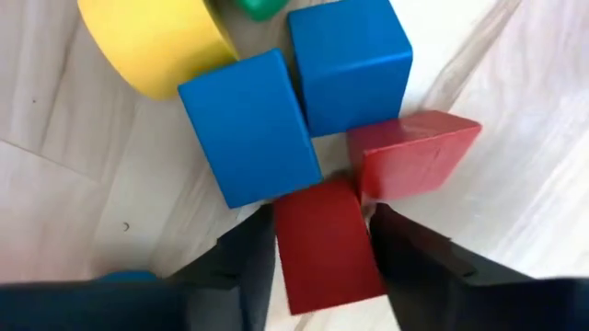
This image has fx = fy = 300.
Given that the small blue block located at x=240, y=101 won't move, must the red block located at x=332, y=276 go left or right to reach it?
left
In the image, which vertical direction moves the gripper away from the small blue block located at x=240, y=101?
down
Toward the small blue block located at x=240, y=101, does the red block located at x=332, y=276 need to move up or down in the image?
up
